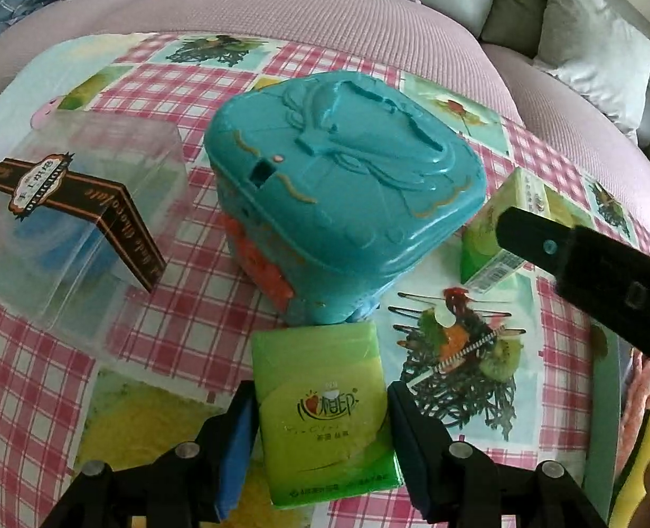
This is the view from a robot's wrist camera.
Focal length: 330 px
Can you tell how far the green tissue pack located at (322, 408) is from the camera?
9.9cm
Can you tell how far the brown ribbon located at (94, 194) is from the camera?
9.1cm
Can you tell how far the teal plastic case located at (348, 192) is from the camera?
7.9cm
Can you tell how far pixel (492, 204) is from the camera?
16.4cm
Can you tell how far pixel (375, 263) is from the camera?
7.4cm
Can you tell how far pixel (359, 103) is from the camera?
9.8cm
